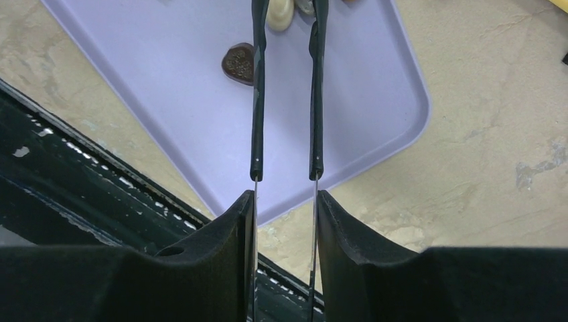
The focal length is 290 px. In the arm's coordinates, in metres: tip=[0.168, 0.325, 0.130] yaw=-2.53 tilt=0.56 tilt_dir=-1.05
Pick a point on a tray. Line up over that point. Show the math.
Tray: pixel (155, 43)
Where the gripper would land: (279, 139)
Error right in the picture ~ -0.098 m
Error up in the picture ~ 0.078 m
Picture right, in the arm's axes = (cos(yaw), sin(yaw)) = (cos(-2.53), sin(-2.53)) = (-0.819, -0.574)
Picture up, in the arm's axes = (-sin(yaw), cos(yaw)) = (0.574, -0.819)
Move = error right * picture right + error up * picture up = -0.098 * (-0.819, -0.574) + 0.078 * (0.574, -0.819) = (0.125, -0.008) m
Goal = tip + move = (0.168, 0.325) + (0.125, -0.008) = (0.293, 0.317) m
Distance to move = sqrt(0.125**2 + (-0.008)**2) = 0.125 m
Already lined up (within 0.02 m)? 0.125 >= 0.02, so no
